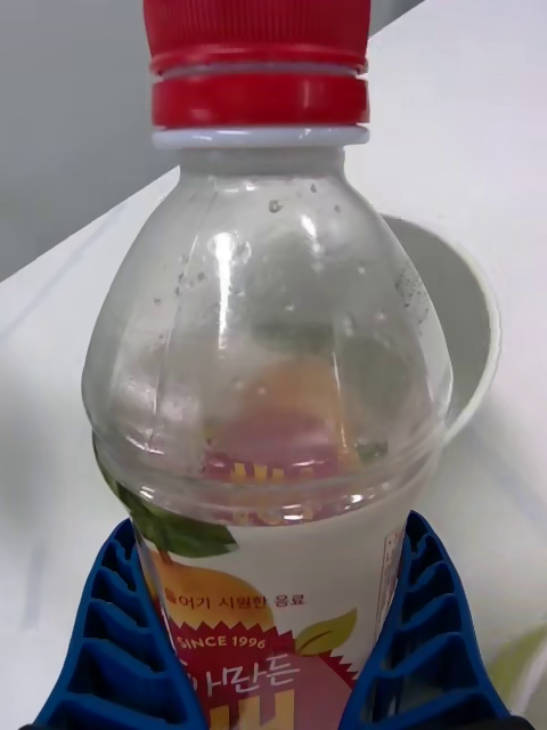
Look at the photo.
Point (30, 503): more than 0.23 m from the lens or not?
Yes
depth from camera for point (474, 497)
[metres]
0.426 m or so.
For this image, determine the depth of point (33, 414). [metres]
The depth is 0.608 m.
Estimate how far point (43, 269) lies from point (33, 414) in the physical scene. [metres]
The distance is about 0.286 m.
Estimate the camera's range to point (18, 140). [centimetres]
Depth: 109.0 cm.
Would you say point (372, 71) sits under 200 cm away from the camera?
Yes
